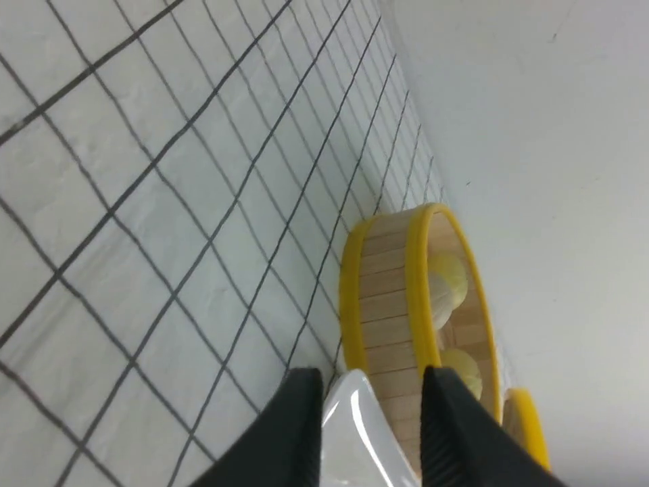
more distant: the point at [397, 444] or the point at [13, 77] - The point at [397, 444]
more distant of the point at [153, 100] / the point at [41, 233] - The point at [153, 100]
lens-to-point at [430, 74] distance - 73.6 cm
